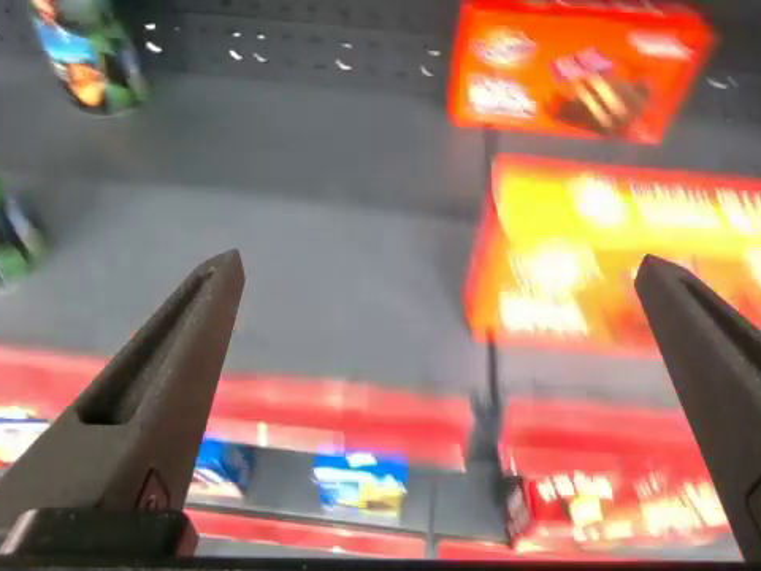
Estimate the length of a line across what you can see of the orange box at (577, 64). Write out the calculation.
Real size ≈ 18.8 cm
Endpoints: (455, 53), (695, 76)
Apparent size = √((695 - 455)² + (76 - 53)²) = 241 px
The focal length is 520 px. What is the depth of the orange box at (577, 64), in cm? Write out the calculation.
Depth = focal length × real size / apparent size = 520 × 18.8 / 241 = 40.6 cm
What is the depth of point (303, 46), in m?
0.441
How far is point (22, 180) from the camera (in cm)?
38.0
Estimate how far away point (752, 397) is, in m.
0.081
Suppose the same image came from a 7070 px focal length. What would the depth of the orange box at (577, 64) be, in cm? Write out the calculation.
Depth = focal length × real size / apparent size = 7070 × 18.8 / 241 = 551.5 cm
